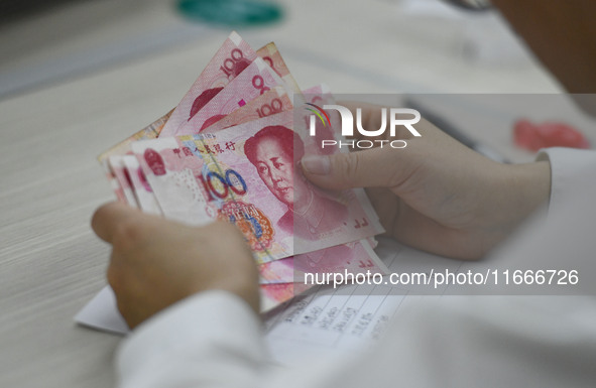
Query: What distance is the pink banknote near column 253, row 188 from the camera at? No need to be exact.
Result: about 0.62 m
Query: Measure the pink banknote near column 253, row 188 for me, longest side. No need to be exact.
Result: about 0.16 m
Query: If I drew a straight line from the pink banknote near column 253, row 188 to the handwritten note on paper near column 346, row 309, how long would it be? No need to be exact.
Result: about 0.10 m
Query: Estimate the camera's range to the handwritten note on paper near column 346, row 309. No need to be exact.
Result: about 0.57 m
